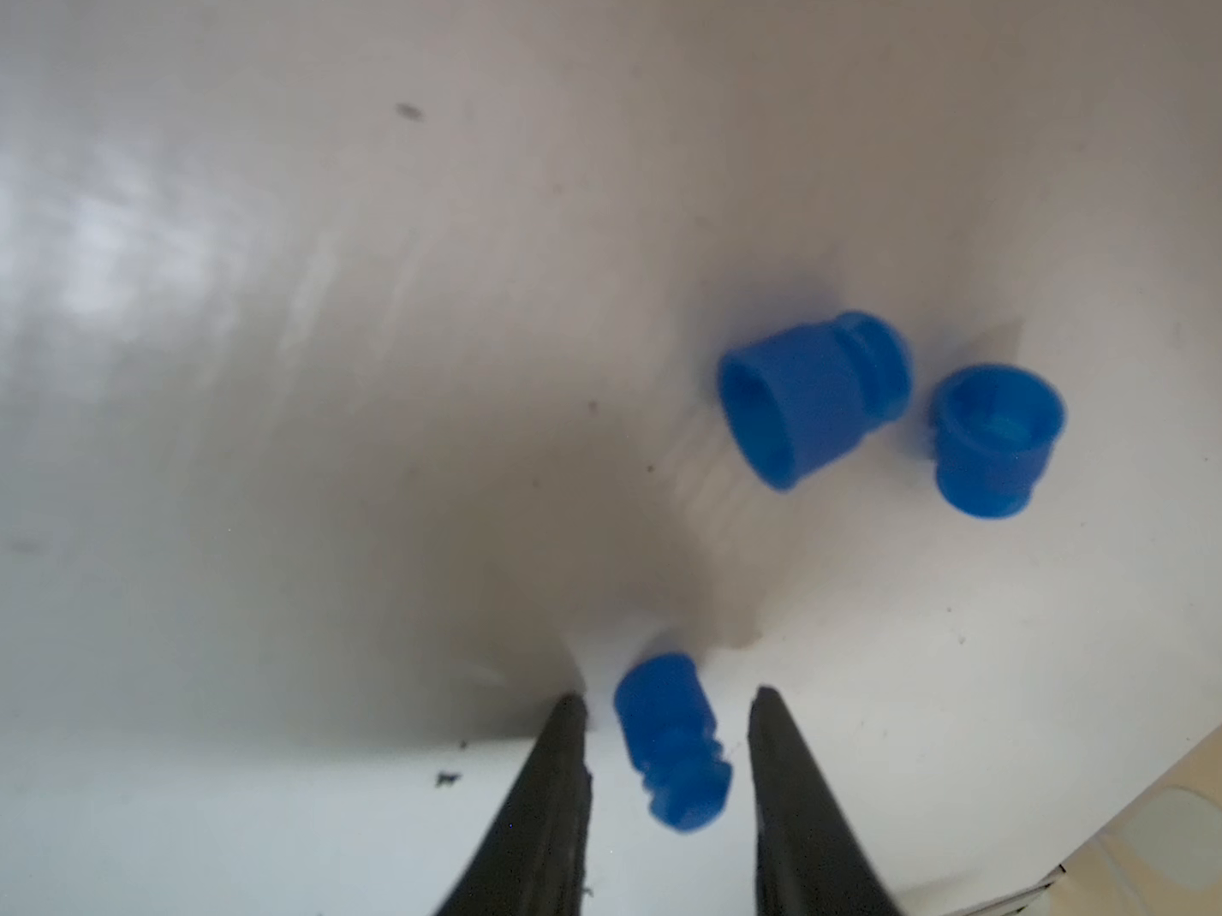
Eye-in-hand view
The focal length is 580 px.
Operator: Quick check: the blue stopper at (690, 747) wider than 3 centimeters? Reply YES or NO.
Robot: NO
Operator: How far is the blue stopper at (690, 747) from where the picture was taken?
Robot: Close to 8.5 centimeters.
